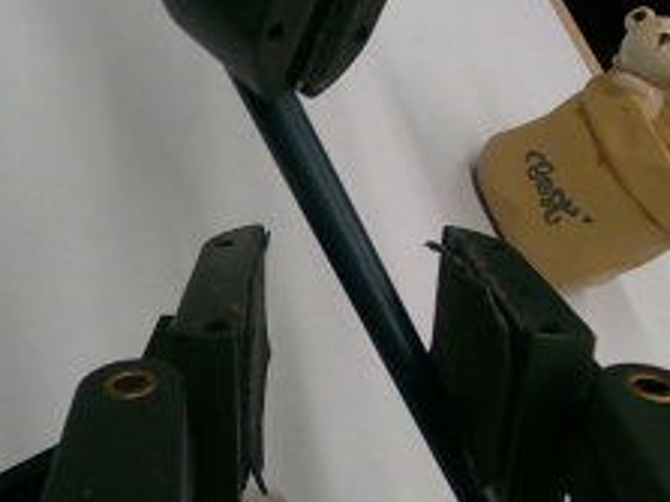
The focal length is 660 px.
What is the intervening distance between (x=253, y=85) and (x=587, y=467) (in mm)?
65

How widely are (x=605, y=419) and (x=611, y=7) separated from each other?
60.54 inches

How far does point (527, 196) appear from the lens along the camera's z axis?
0.914 ft

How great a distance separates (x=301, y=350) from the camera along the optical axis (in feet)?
0.63

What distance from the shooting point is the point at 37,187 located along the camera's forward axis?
6.52 inches

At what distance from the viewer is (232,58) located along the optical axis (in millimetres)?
92

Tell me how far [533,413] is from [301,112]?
54 millimetres

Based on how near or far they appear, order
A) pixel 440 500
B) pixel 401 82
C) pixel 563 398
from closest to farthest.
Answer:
pixel 563 398, pixel 440 500, pixel 401 82

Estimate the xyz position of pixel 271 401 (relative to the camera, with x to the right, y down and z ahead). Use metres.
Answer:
(-0.017, 0.041, 0.177)

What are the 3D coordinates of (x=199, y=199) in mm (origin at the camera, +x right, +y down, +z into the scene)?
(-42, -16, 198)

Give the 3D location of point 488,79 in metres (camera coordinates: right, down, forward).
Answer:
(0.087, -0.099, 0.382)

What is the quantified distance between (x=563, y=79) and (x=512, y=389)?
0.43 metres

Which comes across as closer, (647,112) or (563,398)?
(563,398)

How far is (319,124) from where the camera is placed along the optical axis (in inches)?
10.11

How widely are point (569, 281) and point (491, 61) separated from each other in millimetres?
171

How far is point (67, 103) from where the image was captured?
18.5 cm

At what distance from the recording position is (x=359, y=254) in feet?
0.32

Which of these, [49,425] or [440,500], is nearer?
[49,425]

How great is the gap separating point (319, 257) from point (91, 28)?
0.10 m

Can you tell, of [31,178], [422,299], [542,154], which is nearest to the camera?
[31,178]

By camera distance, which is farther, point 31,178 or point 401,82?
point 401,82

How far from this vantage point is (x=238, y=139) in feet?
0.73

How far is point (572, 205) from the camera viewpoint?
0.874 feet
